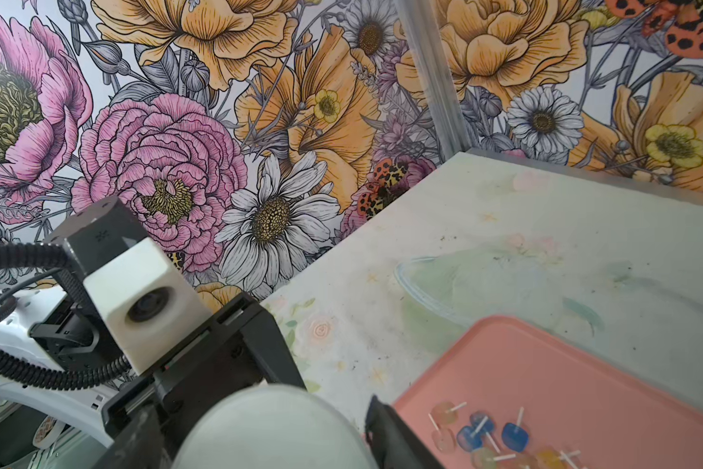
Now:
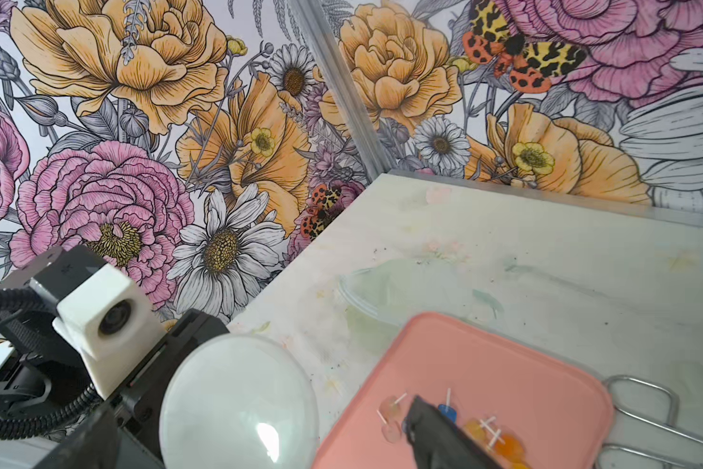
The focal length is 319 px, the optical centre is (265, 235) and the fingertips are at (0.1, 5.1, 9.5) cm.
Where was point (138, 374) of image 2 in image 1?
[174, 357]
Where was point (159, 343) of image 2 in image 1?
[201, 327]
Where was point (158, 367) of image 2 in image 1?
[196, 357]
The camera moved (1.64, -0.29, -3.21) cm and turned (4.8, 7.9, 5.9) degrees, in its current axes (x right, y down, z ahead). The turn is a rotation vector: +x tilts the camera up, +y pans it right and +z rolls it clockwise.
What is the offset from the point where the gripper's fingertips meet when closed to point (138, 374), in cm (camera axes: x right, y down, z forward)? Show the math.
Same point in image 1: (174, 357)
Lens distortion: small, but non-square pixels can throw off triangulation
Depth by eye ≈ 19.3 cm
Right of the camera ≈ -7.7 cm
Down from the camera ≈ 7.8 cm
Offset = (right, down, depth) - fingertips = (-7.7, 7.8, 19.3) - (0.1, 5.1, 9.5) = (-7.8, 2.7, 9.8) cm
Between the fingers? no
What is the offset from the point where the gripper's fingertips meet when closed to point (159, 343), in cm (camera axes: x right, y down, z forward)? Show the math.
Same point in image 1: (201, 327)
Lens distortion: small, but non-square pixels can throw off triangulation
Depth by eye ≈ 20.5 cm
Right of the camera ≈ -6.8 cm
Down from the camera ≈ 6.4 cm
Offset = (right, down, depth) - fingertips = (-6.8, 6.4, 20.5) - (0.1, 5.1, 9.5) = (-6.9, 1.3, 11.0) cm
Between the fingers? no
